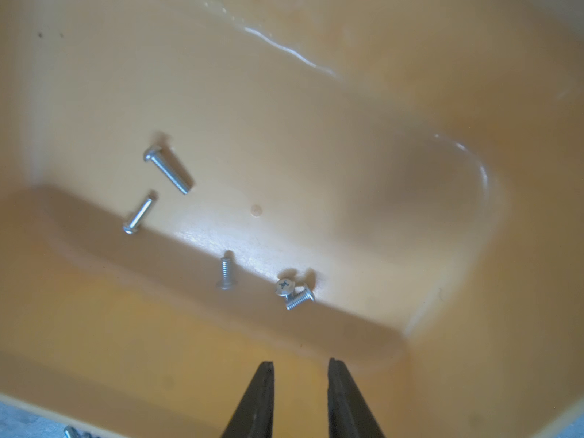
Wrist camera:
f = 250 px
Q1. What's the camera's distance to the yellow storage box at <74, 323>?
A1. 0.124 meters

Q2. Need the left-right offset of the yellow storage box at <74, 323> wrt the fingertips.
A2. left by 0.115 meters

